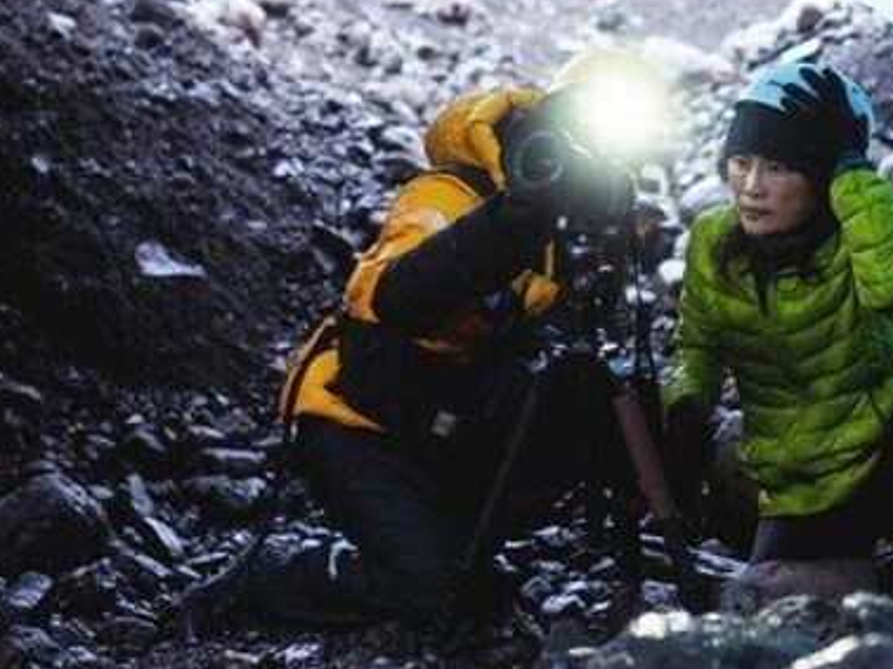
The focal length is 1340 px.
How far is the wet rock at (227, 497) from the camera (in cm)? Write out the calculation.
Edge pixels: (182, 497), (272, 497)
Physical size ≈ 30.1 cm
Apparent size = 272 - 182 = 90 px
Depth = focal length × physical size / apparent size = 1340 × 30.1 / 90 = 448.2 cm
